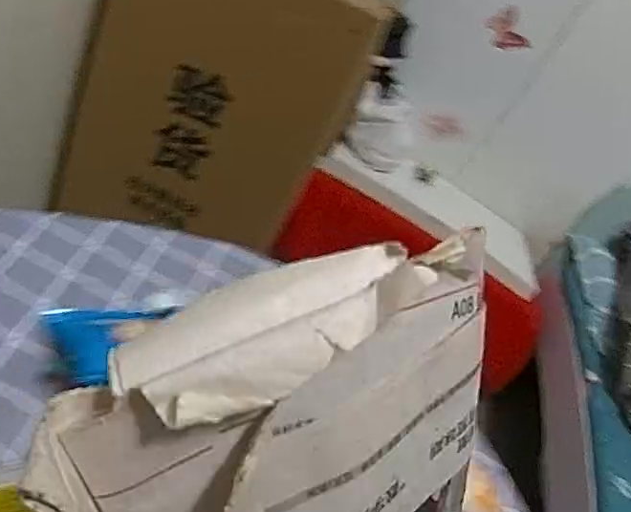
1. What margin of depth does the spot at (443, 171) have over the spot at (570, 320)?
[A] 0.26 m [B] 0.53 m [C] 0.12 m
[A]
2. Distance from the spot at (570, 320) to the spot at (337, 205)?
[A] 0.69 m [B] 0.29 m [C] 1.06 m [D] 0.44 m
[A]
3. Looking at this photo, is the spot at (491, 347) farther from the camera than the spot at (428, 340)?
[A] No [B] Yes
[B]
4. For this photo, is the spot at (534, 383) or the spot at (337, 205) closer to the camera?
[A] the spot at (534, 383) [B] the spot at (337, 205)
[B]
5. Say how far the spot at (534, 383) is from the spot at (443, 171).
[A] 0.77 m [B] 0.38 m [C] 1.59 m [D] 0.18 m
[A]
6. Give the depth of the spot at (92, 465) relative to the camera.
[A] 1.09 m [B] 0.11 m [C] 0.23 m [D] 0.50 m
[B]
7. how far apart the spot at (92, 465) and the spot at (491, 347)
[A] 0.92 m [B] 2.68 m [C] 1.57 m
[C]
